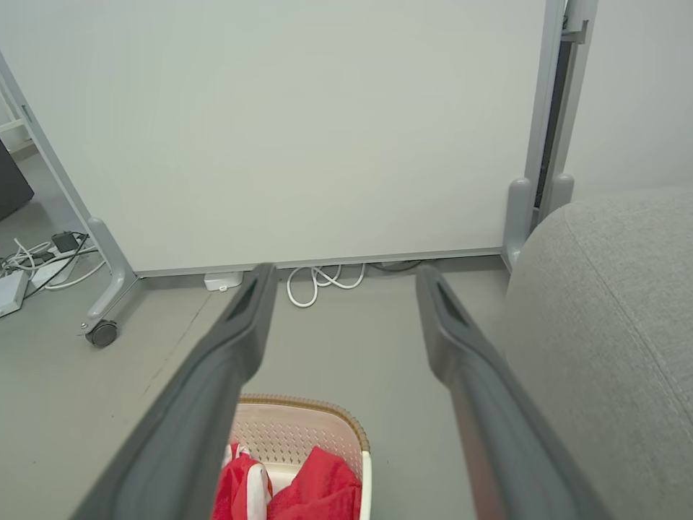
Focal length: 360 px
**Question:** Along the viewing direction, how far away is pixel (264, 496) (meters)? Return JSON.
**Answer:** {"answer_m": 0.418}

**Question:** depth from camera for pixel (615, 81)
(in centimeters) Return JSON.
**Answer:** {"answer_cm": 56.9}

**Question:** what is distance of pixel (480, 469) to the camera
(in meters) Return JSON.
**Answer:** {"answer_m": 0.062}

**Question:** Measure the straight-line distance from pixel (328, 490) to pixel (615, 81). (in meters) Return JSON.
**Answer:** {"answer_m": 0.764}

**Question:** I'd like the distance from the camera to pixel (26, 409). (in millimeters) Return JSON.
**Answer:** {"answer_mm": 704}

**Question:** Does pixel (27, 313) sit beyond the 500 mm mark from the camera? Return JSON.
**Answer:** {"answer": true}

